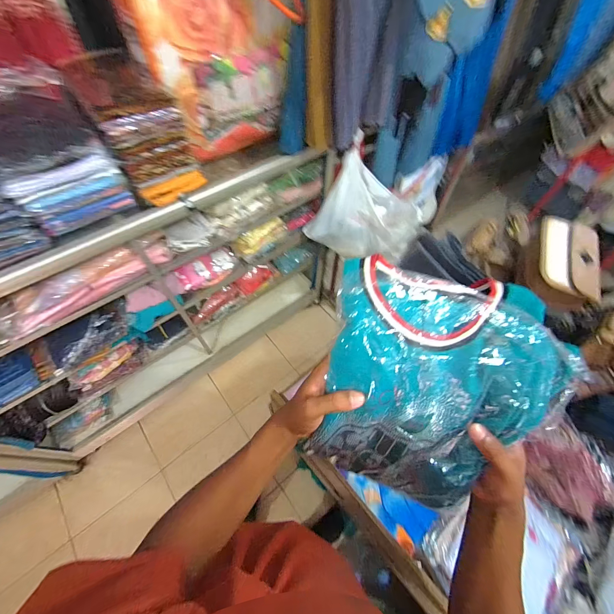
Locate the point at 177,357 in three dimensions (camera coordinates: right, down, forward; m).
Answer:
(-0.661, 0.258, 1.427)

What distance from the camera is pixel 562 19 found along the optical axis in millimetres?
1394

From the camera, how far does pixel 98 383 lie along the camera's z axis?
109.2 centimetres

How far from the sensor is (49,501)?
1180mm

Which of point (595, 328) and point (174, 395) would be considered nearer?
point (595, 328)

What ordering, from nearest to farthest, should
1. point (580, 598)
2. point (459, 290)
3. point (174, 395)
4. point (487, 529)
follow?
point (459, 290) < point (487, 529) < point (580, 598) < point (174, 395)

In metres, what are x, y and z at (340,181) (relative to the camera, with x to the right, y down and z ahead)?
(0.128, -0.481, 1.078)

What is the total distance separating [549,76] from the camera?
1.56 m

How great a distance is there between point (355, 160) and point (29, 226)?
3.147ft

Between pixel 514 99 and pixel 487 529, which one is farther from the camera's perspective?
pixel 514 99

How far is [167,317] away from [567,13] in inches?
94.02

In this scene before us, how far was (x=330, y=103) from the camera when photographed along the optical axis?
0.78m

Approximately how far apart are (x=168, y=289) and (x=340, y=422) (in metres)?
0.90

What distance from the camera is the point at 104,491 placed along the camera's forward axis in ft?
4.10

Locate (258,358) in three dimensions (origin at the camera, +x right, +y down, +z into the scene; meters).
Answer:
(-0.278, 0.296, 1.614)

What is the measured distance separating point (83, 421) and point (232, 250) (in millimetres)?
980

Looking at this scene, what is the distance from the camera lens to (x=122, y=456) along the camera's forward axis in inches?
51.20

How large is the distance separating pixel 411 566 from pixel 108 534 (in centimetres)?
137.1

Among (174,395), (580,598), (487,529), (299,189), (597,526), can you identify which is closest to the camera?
(487,529)

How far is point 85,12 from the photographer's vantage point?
2.269ft

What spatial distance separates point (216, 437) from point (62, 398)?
672 millimetres

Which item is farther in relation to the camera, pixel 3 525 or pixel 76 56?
pixel 3 525

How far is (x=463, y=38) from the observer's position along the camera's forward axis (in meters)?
0.49
